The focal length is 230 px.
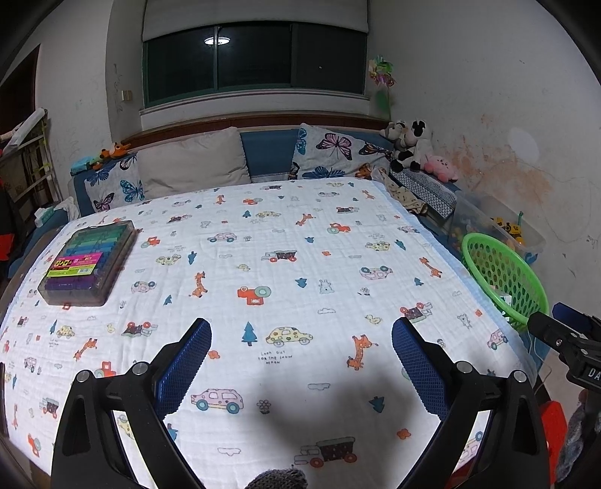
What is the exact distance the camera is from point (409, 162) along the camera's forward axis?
1211 millimetres

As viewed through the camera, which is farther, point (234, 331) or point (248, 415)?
point (234, 331)

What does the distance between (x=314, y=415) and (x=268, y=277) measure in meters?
0.200

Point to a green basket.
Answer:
(503, 278)

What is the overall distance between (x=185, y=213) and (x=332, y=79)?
2026 mm

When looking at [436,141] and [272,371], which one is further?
[436,141]

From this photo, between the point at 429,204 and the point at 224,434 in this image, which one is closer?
the point at 224,434

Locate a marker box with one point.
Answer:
[88,263]

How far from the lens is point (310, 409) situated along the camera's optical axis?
18.8cm

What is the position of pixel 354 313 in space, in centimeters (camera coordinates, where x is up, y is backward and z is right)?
(-7.3, -28.2, 6.9)

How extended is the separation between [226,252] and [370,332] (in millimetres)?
256

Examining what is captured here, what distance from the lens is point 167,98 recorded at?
1.443 metres

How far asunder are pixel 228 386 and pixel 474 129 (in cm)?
145.2

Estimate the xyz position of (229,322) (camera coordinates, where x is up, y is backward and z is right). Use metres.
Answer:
(-0.082, -0.266, -0.086)

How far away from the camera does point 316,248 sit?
15.25 inches

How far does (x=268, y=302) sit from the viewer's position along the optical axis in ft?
0.970

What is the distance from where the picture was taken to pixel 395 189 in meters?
1.188

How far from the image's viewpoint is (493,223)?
24.92 inches

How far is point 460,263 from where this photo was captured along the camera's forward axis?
0.354m
